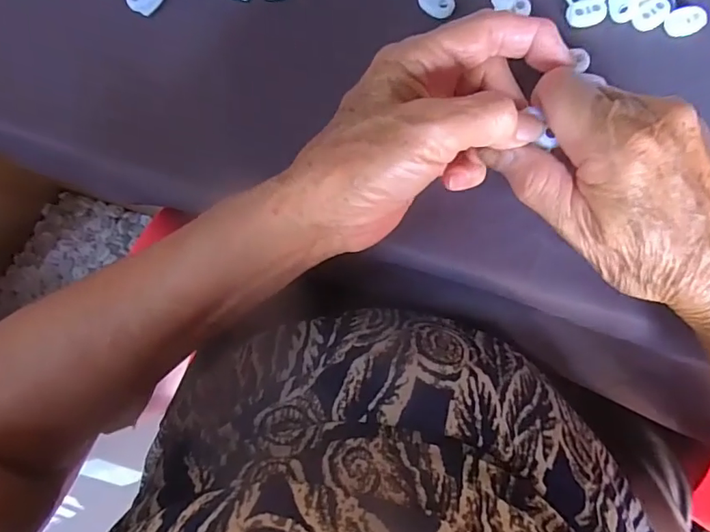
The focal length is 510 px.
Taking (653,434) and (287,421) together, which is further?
(653,434)

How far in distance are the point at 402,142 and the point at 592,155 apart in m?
0.077

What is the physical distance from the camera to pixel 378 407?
25.9cm

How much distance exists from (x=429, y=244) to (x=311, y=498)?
0.468 feet

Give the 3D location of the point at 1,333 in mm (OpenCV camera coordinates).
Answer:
(-169, 32, 246)

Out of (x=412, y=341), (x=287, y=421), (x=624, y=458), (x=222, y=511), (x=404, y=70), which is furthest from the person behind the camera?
(x=624, y=458)

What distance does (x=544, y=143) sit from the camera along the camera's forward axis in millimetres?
227

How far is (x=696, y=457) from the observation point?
1.139ft

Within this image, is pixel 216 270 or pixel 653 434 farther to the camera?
pixel 653 434

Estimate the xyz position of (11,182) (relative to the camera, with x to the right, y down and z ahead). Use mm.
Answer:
(-496, -120, 747)

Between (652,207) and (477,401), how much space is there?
0.127 m

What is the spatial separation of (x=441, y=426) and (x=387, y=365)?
0.149 ft

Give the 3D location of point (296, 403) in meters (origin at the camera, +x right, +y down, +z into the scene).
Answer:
(-0.031, 0.073, 0.270)

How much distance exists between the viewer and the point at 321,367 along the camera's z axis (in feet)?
0.942

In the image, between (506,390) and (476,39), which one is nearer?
(476,39)

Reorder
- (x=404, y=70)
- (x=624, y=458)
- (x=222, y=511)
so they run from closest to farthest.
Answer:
(x=222, y=511)
(x=404, y=70)
(x=624, y=458)

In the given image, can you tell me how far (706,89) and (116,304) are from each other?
33.9 cm

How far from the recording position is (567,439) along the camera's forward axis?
0.899 feet

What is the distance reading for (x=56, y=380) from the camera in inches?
9.37

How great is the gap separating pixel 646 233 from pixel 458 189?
0.277ft

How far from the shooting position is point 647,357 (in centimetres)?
31.1

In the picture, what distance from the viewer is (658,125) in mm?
198

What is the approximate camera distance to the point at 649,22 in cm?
29.6
